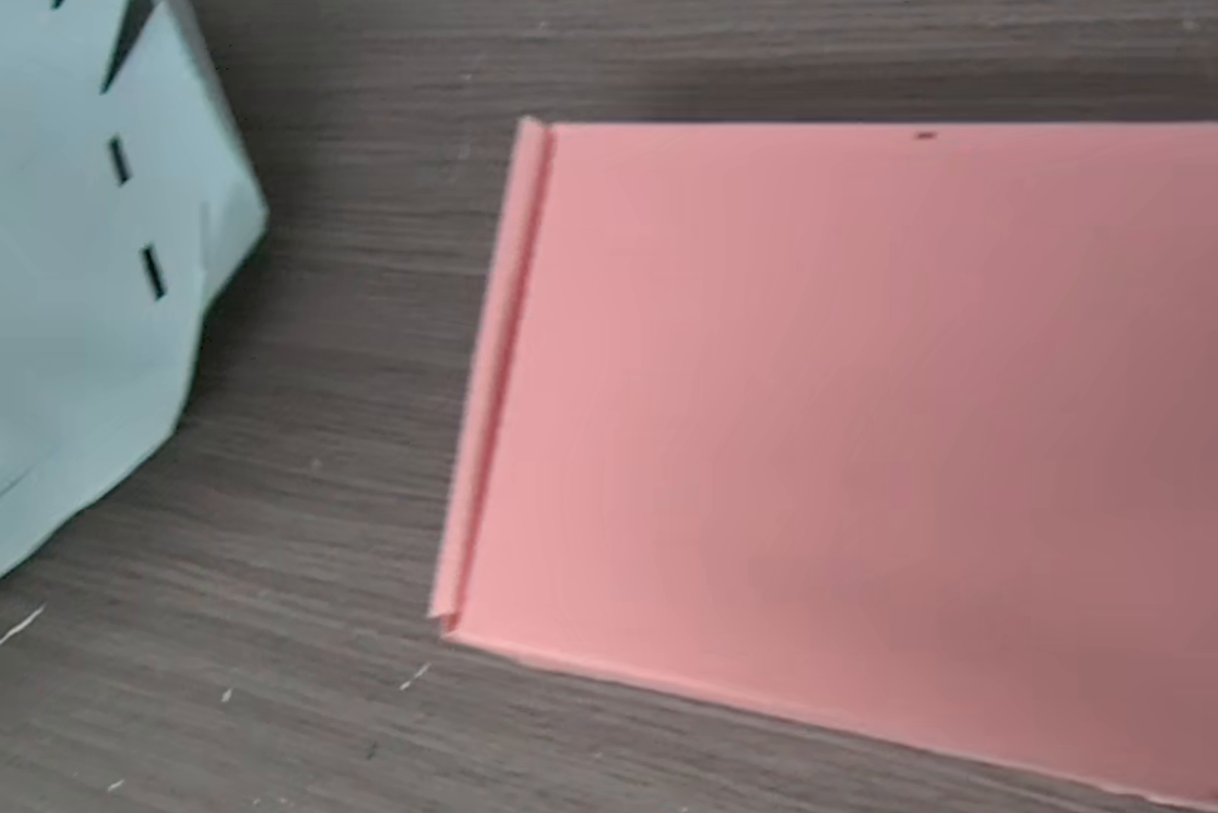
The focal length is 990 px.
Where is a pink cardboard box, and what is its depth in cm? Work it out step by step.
Position in the image: (922, 406)
Opposite edges: (873, 735), (956, 126)
Apparent span = √((956 − 873)² + (735 − 126)²) = 615 px
True span ≈ 10.2 cm
Depth = focal length × true span / apparent span = 990 × 10.2 / 615 = 16.4 cm
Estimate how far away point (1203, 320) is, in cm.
15.9
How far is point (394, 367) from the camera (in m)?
0.271
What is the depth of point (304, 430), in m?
0.279
